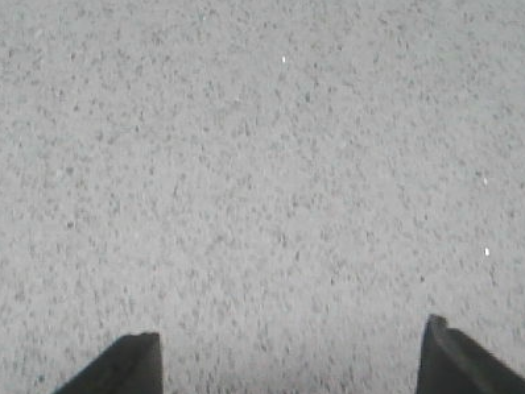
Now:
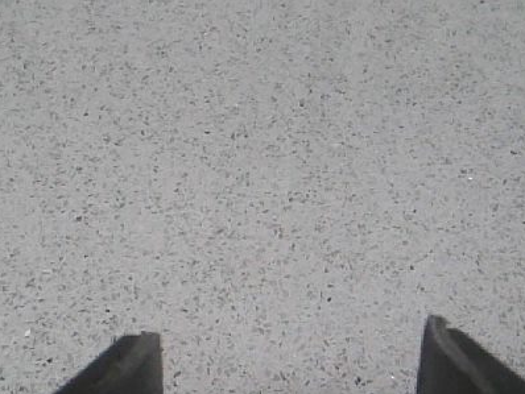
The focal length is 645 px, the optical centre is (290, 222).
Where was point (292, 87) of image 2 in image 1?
[296, 79]
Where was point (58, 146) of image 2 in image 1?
[47, 145]
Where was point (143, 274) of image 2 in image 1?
[138, 286]
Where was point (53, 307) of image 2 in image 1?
[44, 322]
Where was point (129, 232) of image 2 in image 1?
[124, 240]
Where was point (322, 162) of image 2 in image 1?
[328, 163]
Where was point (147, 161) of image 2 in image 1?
[142, 161]
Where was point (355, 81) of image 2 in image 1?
[364, 72]
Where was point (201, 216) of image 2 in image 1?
[200, 222]
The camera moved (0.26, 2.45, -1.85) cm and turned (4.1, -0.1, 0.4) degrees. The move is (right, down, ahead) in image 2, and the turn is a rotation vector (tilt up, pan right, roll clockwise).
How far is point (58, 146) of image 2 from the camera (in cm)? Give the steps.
In image 1: (47, 145)
Lens distortion: small
With the camera's turn undone = (47, 145) rotated by (-4.1, 0.1, -0.4) degrees = (49, 193)
Parallax in y = 193 - 146 = 47 px
Pixels from centre = 193 - 222 = -29 px
Depth = (focal length * move down - pixels from centre * move ahead) / parallax = (645 * 2.45 - (-29) * (-1.85)) / 47 = (1580.25 - 53.65) / 47 = 1526.6 / 47 = 32.5 cm
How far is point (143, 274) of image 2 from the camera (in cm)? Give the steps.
In image 1: (138, 286)
Lens distortion: small
With the camera's turn undone = (138, 286) rotated by (-4.1, 0.1, -0.4) degrees = (138, 334)
Parallax in y = 334 - 274 = 60 px
Pixels from centre = 334 - 222 = 112 px
Depth = (focal length * move down - pixels from centre * move ahead) / parallax = (645 * 2.45 - 112 * (-1.85)) / 60 = (1580.25 - (-207.2)) / 60 = 1787.45 / 60 = 29.8 cm
